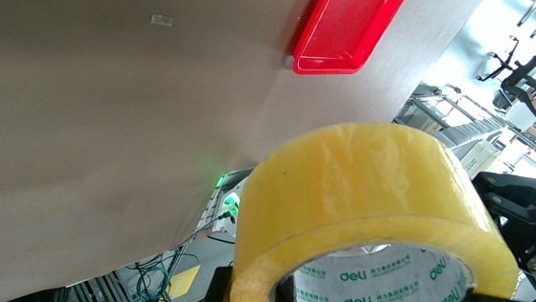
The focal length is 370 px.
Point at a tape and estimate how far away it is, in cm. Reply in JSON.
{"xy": [365, 211], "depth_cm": 10.8}
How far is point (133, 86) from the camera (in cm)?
56.2
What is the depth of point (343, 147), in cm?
12.7
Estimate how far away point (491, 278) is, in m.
0.128
